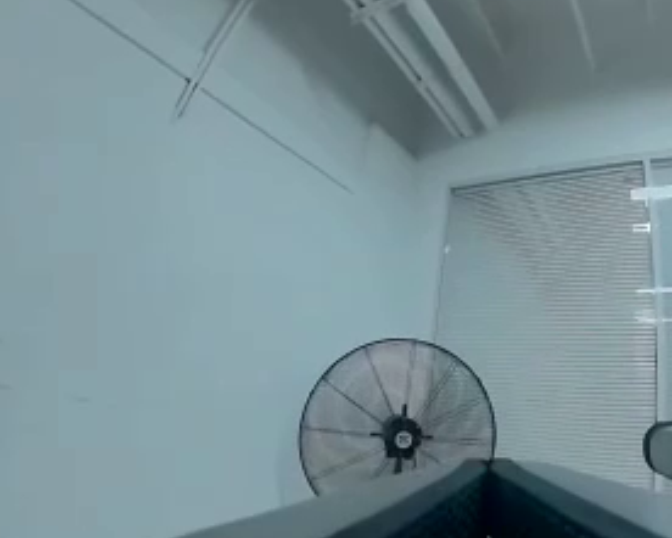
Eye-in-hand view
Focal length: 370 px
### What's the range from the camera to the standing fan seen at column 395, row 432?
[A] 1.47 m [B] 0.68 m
[A] 1.47 m

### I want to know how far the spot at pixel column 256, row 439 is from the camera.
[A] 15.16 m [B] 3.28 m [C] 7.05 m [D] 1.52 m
[D] 1.52 m

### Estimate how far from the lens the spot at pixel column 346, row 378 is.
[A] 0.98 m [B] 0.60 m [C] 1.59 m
[C] 1.59 m

